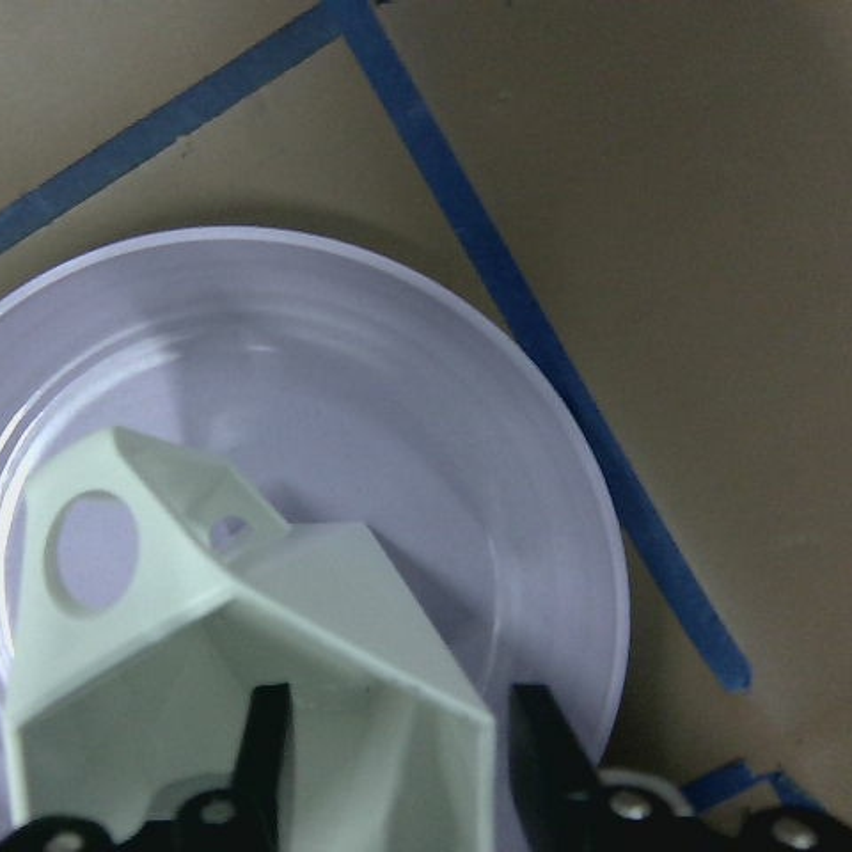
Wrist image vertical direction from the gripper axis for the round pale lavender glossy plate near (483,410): up
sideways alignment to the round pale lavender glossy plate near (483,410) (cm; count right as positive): 2.3
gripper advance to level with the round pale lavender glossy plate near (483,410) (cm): 5.8
